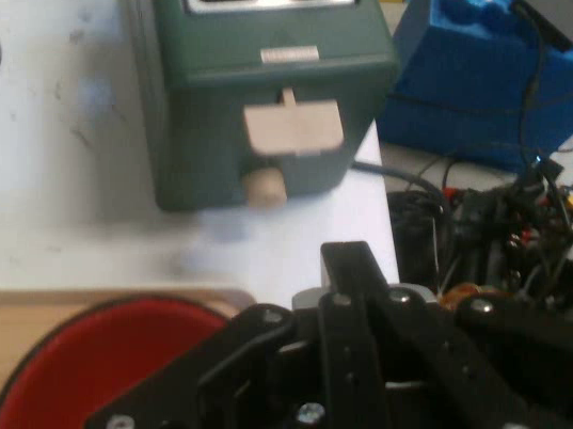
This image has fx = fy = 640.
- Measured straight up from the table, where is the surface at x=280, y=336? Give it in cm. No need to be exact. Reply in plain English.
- Relative to the table, the height of the surface at x=280, y=336 is 28 centimeters.
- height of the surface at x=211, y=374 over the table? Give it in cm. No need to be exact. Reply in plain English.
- Relative to the table, the height of the surface at x=211, y=374 is 29 centimeters.
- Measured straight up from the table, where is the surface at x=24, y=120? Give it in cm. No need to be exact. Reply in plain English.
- Relative to the table, the height of the surface at x=24, y=120 is 0 centimeters.
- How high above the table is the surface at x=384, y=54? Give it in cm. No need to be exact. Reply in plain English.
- The surface at x=384, y=54 is 16 centimeters above the table.
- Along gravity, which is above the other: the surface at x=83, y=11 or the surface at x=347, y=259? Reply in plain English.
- The one that's higher is the surface at x=347, y=259.
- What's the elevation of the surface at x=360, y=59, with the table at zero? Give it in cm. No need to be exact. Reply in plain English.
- Measured up from the table, the surface at x=360, y=59 is at 16 centimeters.
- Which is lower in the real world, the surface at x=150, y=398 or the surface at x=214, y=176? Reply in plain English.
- Of the surface at x=150, y=398 and the surface at x=214, y=176, the surface at x=214, y=176 is lower.
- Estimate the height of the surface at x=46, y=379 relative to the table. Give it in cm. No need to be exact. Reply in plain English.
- Measured up from the table, the surface at x=46, y=379 is at 6 centimeters.
